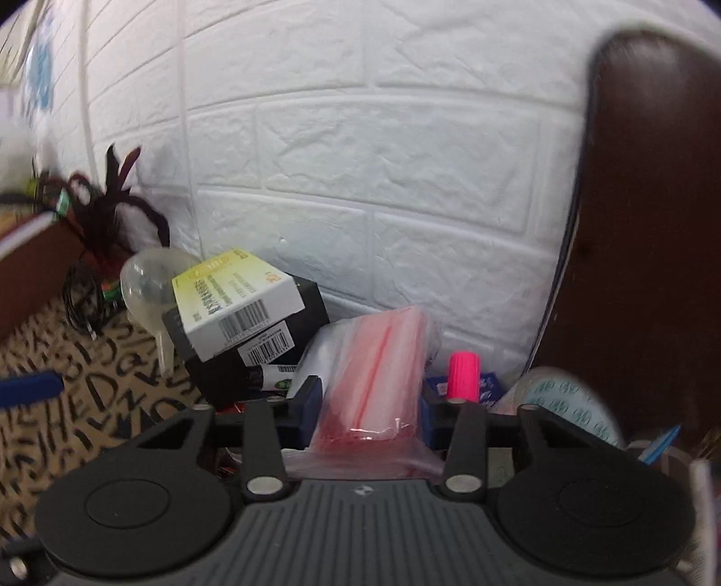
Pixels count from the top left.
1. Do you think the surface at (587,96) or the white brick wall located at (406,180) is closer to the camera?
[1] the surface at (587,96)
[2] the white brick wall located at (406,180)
1
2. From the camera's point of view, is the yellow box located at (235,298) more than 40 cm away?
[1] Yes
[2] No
2
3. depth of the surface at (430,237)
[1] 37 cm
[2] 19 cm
2
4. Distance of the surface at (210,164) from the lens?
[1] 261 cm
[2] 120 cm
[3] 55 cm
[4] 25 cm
4
